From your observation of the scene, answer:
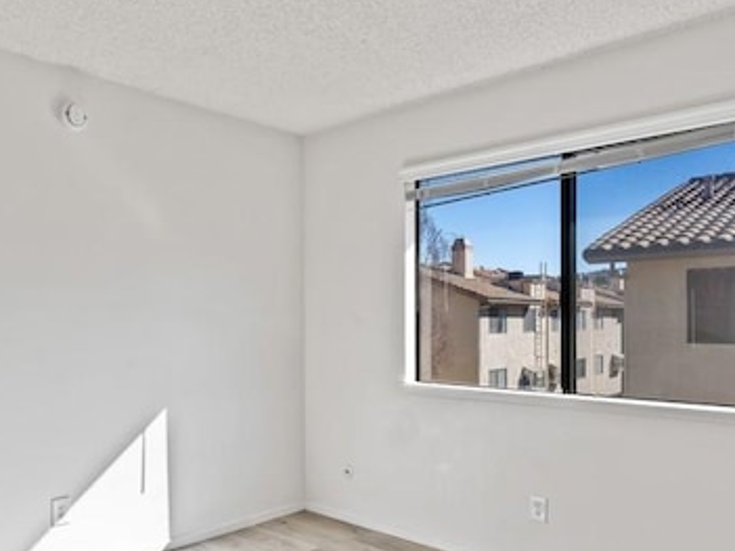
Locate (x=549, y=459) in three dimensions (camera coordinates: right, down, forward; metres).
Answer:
(0.85, 0.87, 3.02)

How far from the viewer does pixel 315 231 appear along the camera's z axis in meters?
4.14

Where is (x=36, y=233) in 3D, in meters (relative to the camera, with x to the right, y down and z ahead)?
(-1.50, -0.18, 2.91)

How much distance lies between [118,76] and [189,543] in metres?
2.44

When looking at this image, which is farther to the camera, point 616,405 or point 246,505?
point 246,505

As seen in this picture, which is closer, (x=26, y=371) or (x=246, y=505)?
(x=26, y=371)

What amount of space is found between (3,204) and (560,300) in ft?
8.40

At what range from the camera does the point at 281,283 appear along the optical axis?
4046 millimetres

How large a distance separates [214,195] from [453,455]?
1.95 meters

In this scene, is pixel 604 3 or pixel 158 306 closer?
pixel 604 3

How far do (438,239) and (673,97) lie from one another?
4.38 feet

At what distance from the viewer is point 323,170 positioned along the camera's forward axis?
13.5ft

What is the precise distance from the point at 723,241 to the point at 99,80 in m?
2.90

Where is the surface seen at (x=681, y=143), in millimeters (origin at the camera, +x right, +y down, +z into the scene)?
(1270, -524, 2765)

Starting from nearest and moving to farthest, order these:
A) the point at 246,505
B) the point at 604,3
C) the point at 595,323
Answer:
the point at 604,3, the point at 595,323, the point at 246,505

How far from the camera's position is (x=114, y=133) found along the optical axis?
10.6 ft

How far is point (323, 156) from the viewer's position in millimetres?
4119

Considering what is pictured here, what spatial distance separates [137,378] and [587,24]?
260 cm

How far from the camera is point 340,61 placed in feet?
10.0

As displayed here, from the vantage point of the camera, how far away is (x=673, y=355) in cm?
279

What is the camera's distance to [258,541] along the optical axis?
348cm

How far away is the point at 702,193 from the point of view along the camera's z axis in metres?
2.78

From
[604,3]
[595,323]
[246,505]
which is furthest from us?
[246,505]
